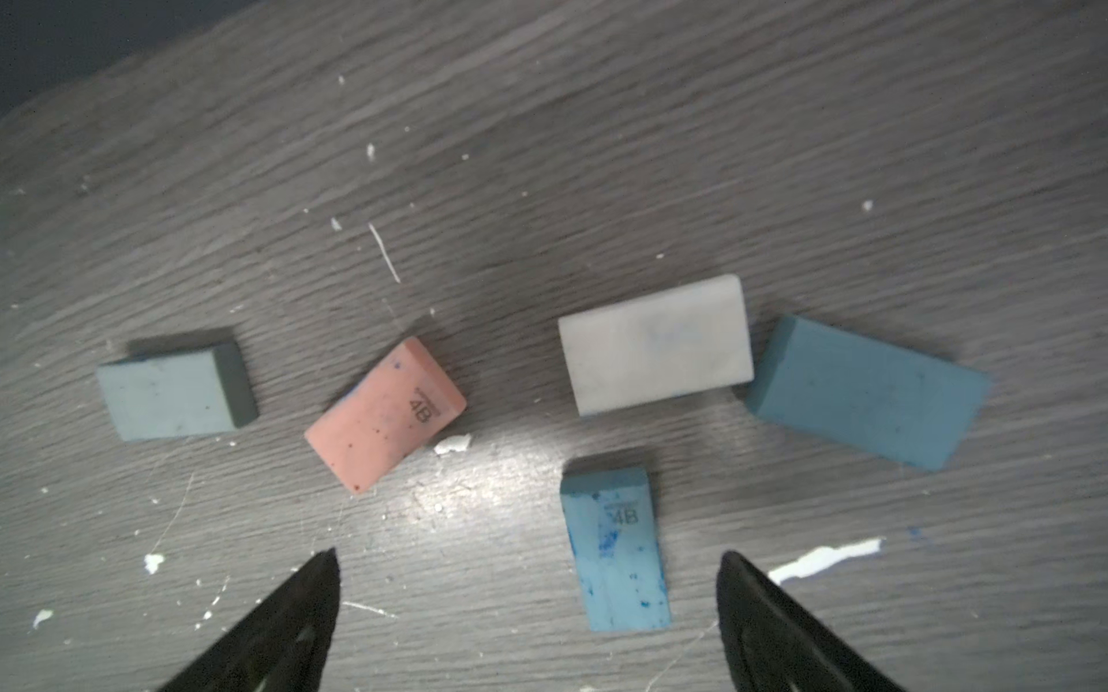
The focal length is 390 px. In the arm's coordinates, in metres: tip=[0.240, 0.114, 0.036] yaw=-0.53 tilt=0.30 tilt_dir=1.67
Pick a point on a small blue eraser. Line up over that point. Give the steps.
Small blue eraser: pixel (618, 551)
Going straight down, the gripper lands at: (554, 503)
Gap right in the image ≈ 0.020 m
Gap up in the image ≈ -0.006 m
Image right, in the arm's axes = (cos(yaw), sin(yaw)) = (cos(-0.53), sin(-0.53)) = (0.863, -0.506)
Image up, in the arm's axes = (-sin(yaw), cos(yaw)) = (0.506, 0.863)
Move = gap right × image right + gap up × image up = 0.020 × (0.863, -0.506) + (-0.006) × (0.506, 0.863) = (0.014, -0.015) m
Goal = tip + move = (0.240, 0.114) + (0.014, -0.015) = (0.254, 0.099) m
Distance to move = √(0.014² + (-0.015)²) = 0.021 m
Already lined up (within 0.02 m)? 0.021 ≥ 0.02, so no
